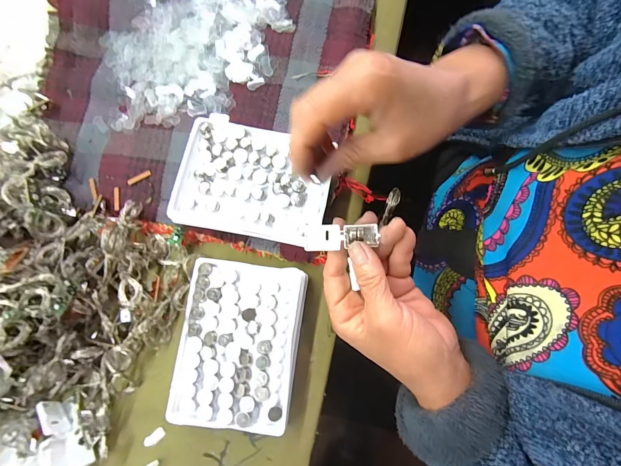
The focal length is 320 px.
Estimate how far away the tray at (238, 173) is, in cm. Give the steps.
Endpoints: (180, 164), (325, 209)
Real size ≈ 13.4 cm
Size in the image = √((325 − 180)² + (209 − 164)²) = 152 px
Distance = focal length × real size / size in the image = 320 × 13.4 / 152 = 28.2 cm
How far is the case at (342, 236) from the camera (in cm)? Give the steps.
Endpoints: (305, 240), (380, 233)
Real size ≈ 5.7 cm
Size in the image = √((380 − 305)² + (240 − 233)²) = 75 px
Distance = focal length × real size / size in the image = 320 × 5.7 / 75 = 24.3 cm
